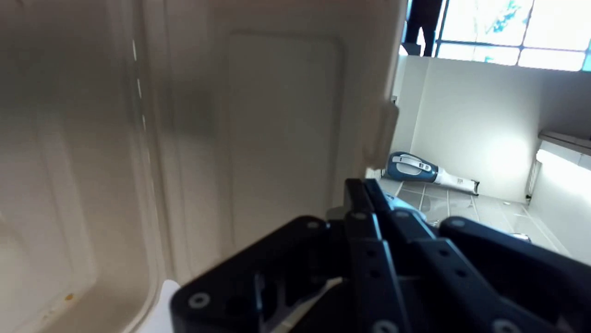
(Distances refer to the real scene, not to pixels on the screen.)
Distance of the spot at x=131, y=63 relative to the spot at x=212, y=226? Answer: Around 0.11 meters.
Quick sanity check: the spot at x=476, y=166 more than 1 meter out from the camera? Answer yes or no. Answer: Yes.
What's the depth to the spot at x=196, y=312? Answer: Around 0.08 meters.
